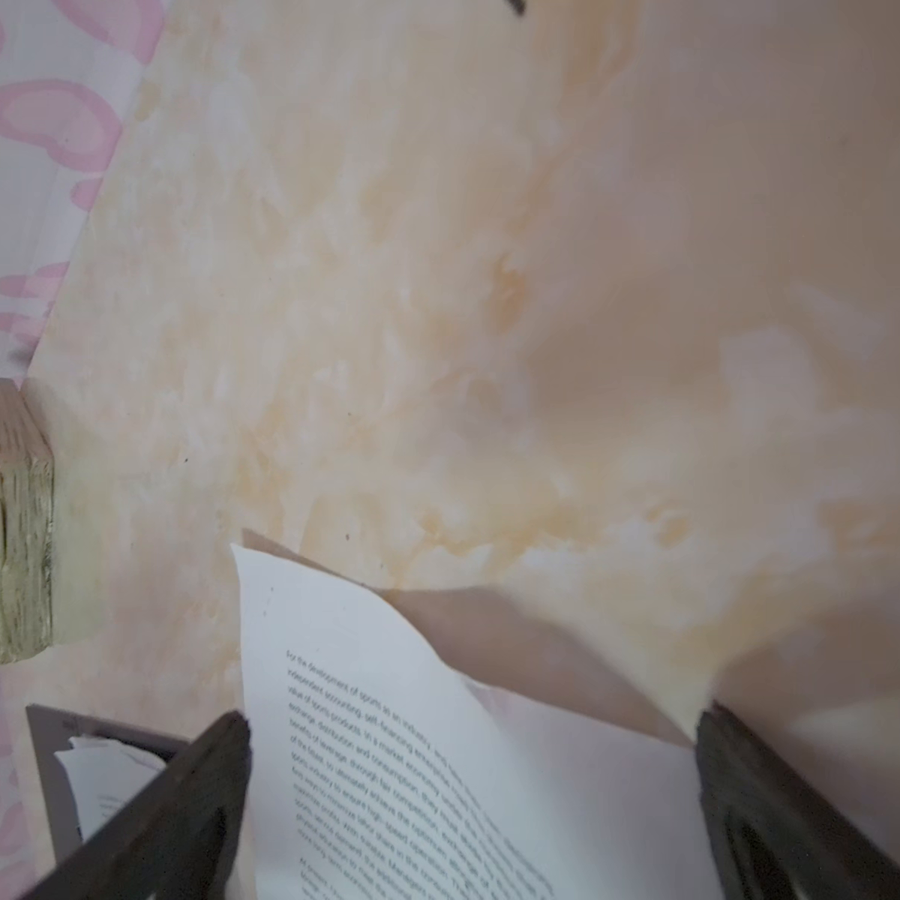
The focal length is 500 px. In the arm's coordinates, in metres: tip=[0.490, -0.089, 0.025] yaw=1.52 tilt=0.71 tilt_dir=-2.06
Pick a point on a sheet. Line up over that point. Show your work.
Sheet: at (351, 647)
Where the gripper would land: (520, 686)
Error right in the image ≈ -0.060 m
Error up in the image ≈ -0.014 m (measured in the arm's xy plane; from this camera angle, the point appears above the landing spot)
Image right, in the arm's axes = (cos(yaw), sin(yaw)) = (cos(1.52), sin(1.52)) = (0.051, 0.999)
Image up, in the arm's axes = (-sin(yaw), cos(yaw)) = (-0.999, 0.051)
Move = error right · image right + error up · image up = -0.060 · (0.051, 0.999) + (-0.014) · (-0.999, 0.051) = (0.011, -0.061) m
New position = tip + move = (0.490, -0.089) + (0.011, -0.061) = (0.501, -0.150) m
Distance to move = √(0.011² + (-0.061)²) = 0.062 m
Lined up before the move (within 0.02 m)? 0.062 ≥ 0.02, so no
